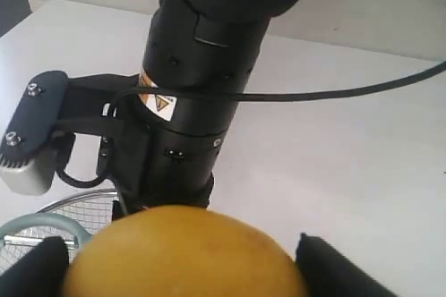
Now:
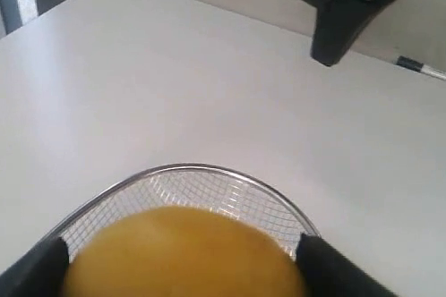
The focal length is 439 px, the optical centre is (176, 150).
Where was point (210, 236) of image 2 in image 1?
moved
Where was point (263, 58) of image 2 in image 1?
hidden
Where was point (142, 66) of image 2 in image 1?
hidden
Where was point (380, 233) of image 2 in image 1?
[342, 212]
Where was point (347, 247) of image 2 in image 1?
[313, 230]
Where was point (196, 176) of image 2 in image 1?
hidden
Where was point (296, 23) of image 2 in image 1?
hidden
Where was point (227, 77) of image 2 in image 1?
hidden
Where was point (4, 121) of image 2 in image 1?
out of view
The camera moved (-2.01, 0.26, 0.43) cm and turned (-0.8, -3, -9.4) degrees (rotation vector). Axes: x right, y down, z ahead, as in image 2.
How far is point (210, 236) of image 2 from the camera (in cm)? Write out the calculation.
In image 1: it moved, so can't triangulate
Estimated depth ≈ 9.6 cm
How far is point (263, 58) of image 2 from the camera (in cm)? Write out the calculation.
In image 1: hidden, so can't triangulate
Estimated depth ≈ 61.7 cm
